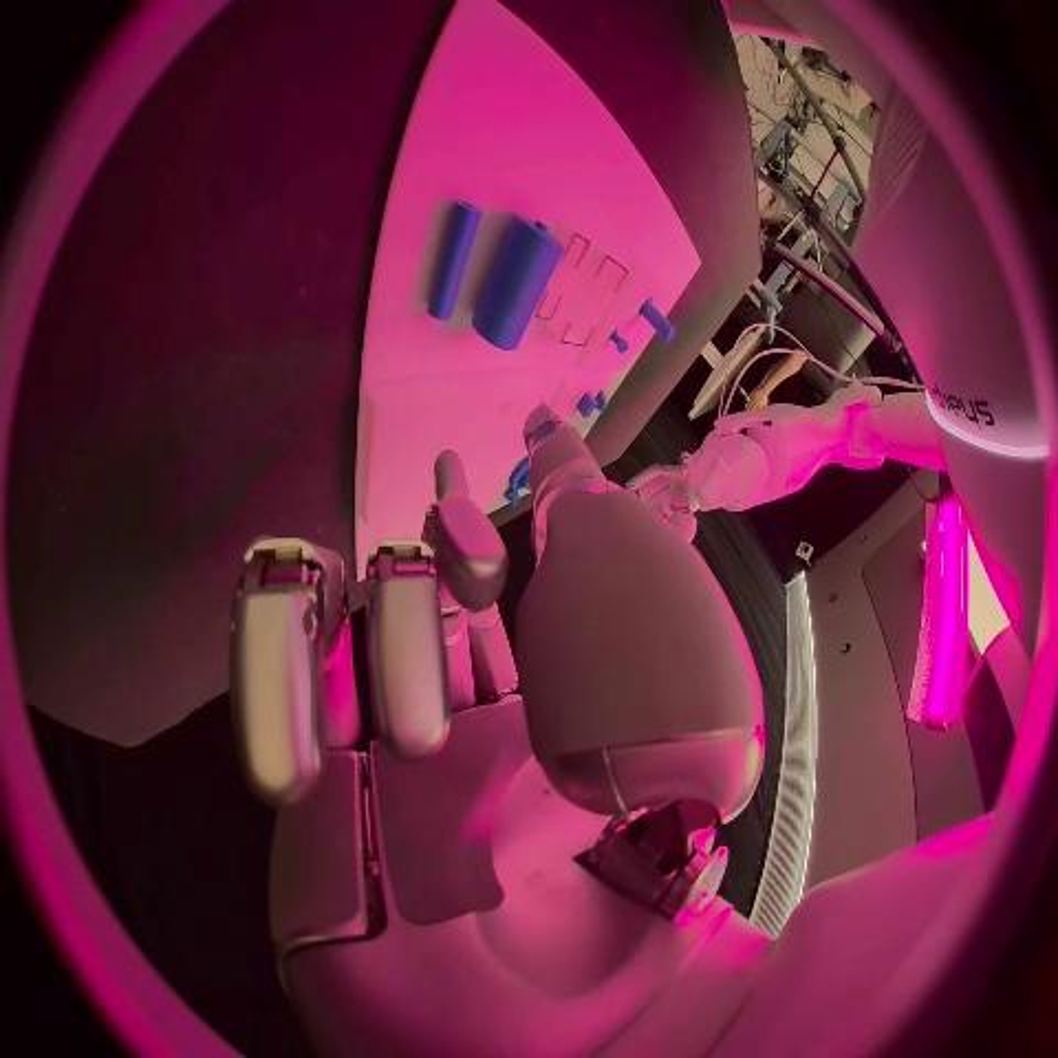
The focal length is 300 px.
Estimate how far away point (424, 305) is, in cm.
14.1
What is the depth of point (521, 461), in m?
0.38
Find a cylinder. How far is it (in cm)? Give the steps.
Position in the image: (523, 265)
Edges: (488, 341), (541, 224)
Size in the image = sqrt((541 - 488)^2 + (341 - 224)^2) = 128 px
Real size: about 6.0 cm
Distance from the camera = focal length * real size / size in the image = 300 * 6.0 / 128 = 14.1 cm
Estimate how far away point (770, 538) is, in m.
2.12
